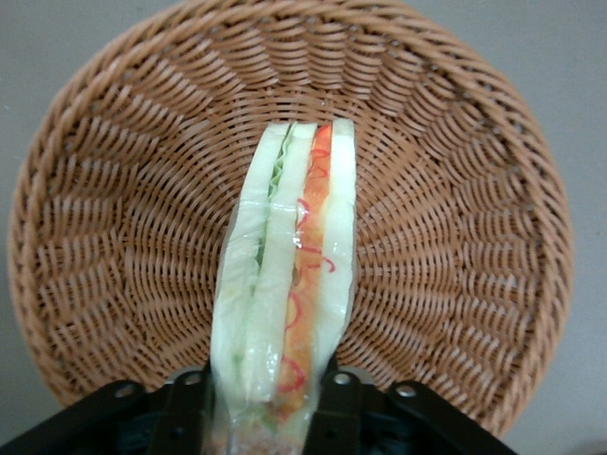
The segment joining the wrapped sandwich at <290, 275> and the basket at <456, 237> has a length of 132 mm.
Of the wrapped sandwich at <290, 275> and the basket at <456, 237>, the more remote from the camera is the basket.
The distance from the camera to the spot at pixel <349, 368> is 130 mm.
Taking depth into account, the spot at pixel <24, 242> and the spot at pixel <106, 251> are 44 mm apart.
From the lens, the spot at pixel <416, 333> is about 240 mm away.
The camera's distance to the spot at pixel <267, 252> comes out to 148 mm.
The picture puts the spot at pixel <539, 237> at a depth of 185 mm.
